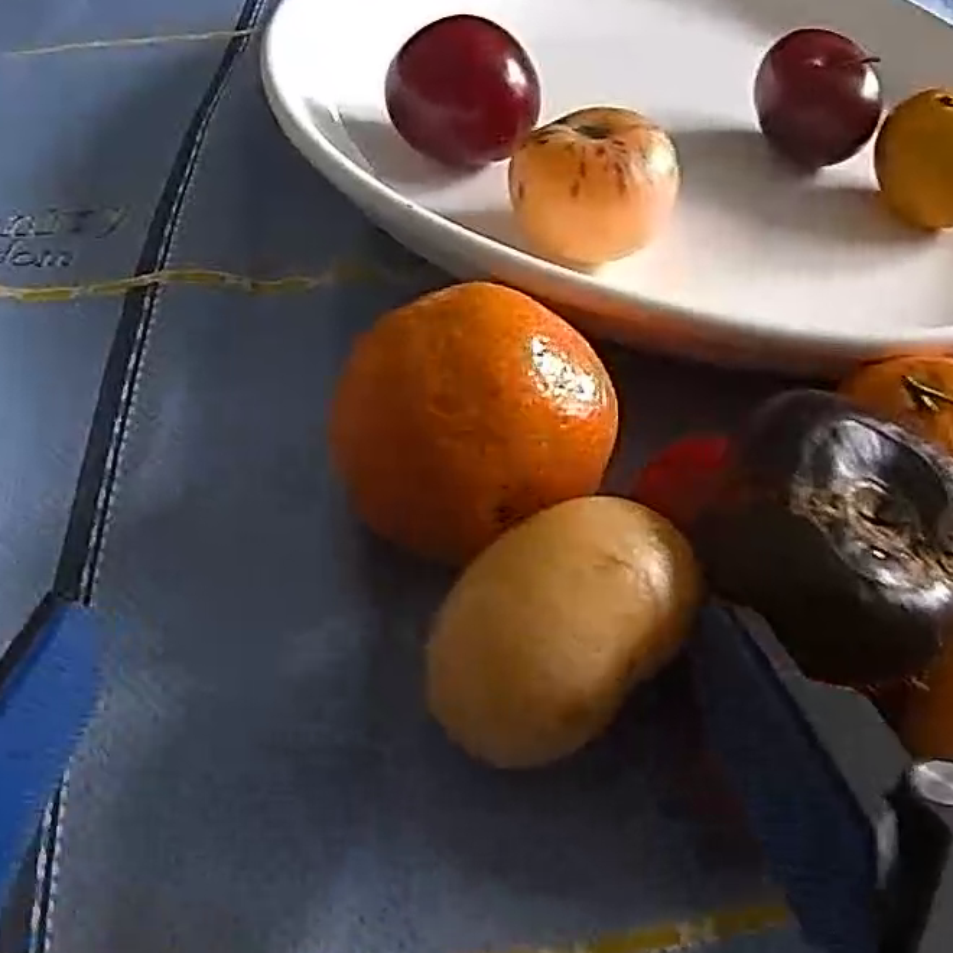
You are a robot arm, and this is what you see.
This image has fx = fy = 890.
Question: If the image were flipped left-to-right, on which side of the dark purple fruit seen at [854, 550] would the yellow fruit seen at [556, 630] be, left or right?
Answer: Right

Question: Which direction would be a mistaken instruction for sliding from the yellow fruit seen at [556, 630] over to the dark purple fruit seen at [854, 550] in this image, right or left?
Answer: Left

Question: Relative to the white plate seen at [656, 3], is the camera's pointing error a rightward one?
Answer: No

